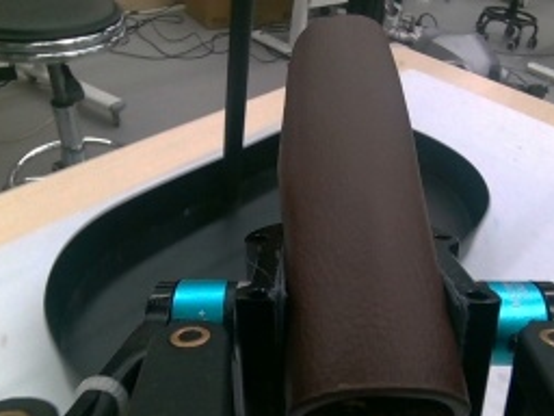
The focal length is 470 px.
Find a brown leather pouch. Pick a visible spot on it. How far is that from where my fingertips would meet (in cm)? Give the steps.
Where the fingertips would meet: pixel (348, 286), depth ≈ 11.2 cm
Brown leather pouch: pixel (377, 395), depth ≈ 7.7 cm
Ahead = object depth - fingertip depth = 7.7 - 11.2 = -3.5 cm
Right of the fingertips ≈ 0.2 cm
Down from the fingertips ≈ 1.6 cm
Total distance = √(ahead² + right² + down²) = √((-3.5)² + 0.2² + 1.6²) = 3.9 cm
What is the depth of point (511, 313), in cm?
8.6
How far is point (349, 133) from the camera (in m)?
0.12
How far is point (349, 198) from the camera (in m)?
0.10
